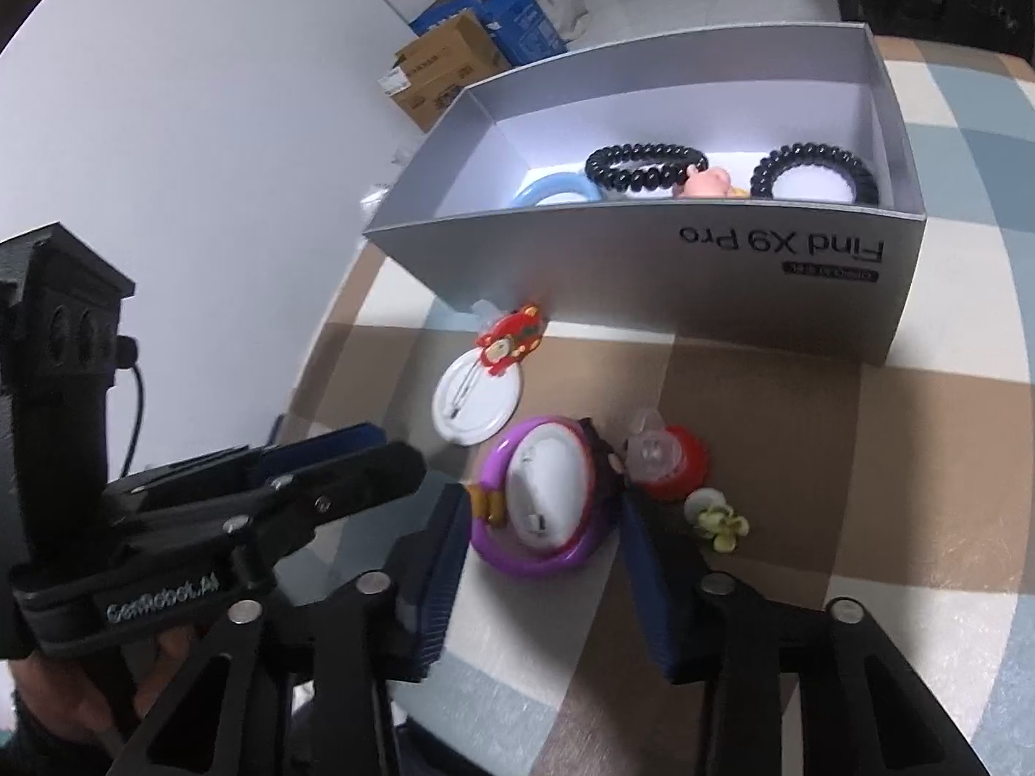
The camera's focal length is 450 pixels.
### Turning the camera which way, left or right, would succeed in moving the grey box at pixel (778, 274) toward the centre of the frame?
right

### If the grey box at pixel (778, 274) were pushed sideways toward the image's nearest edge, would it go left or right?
right

